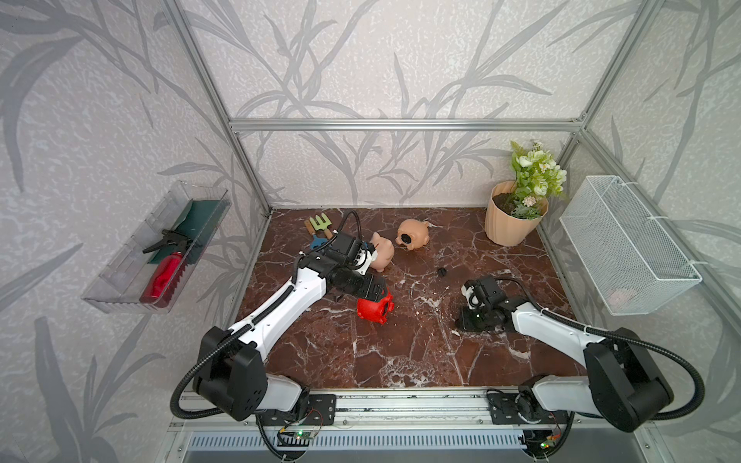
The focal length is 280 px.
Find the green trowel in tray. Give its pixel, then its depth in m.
(195, 223), 0.757 m
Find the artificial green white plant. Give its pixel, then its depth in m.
(539, 177), 0.888 m
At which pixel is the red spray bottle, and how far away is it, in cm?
(161, 285), 58.0 cm
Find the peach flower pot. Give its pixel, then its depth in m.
(501, 226), 0.995 m
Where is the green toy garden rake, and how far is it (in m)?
(325, 223), 1.158 m
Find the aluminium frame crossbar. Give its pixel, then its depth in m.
(549, 124), 0.952 m
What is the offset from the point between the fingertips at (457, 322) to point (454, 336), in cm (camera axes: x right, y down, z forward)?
-1.3, 3.9, -1.3
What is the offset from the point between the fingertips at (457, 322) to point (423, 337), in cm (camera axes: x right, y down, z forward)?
-10.6, 4.0, -1.7
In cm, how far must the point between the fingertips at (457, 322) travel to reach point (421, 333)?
11.8
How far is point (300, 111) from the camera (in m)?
0.95
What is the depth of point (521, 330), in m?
0.61
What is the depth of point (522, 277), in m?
1.01
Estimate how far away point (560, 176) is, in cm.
93.9
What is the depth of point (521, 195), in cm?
99.6
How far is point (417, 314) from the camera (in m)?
0.93
